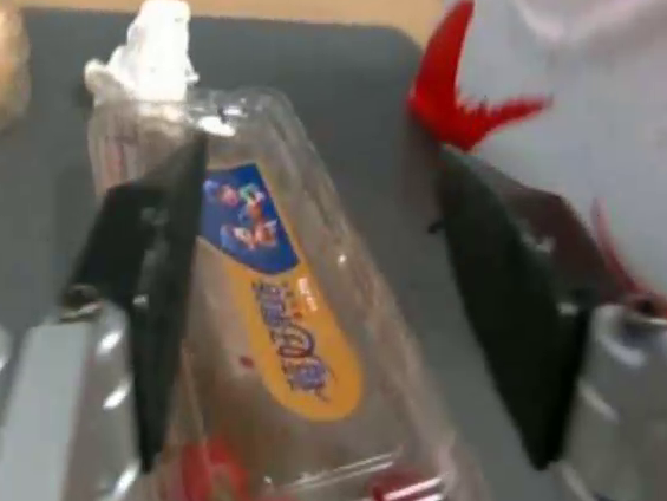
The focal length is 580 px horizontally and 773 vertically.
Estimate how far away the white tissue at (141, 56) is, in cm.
30.9
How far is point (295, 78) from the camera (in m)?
0.43
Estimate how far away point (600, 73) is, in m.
0.28
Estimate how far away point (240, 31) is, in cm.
46.6
